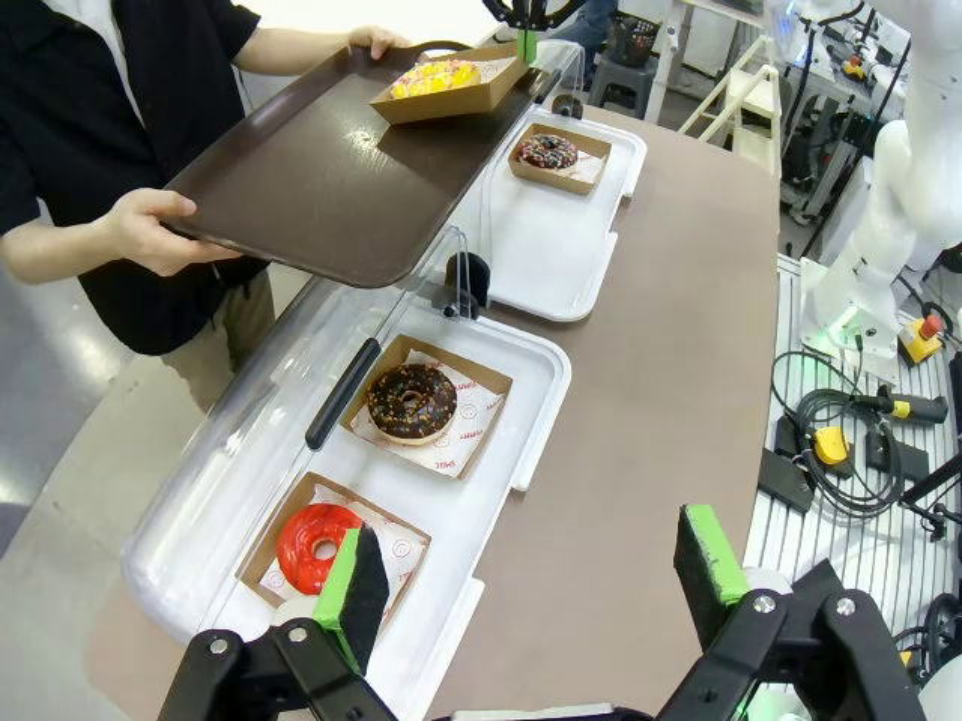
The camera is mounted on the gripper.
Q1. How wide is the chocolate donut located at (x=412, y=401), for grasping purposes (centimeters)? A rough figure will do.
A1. 9

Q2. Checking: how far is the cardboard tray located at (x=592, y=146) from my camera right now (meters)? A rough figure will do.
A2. 0.85

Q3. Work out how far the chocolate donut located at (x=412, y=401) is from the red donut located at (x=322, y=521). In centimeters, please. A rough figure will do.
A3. 16

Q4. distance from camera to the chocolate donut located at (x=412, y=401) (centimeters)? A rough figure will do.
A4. 56

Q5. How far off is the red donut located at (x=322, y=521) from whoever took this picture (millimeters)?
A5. 486

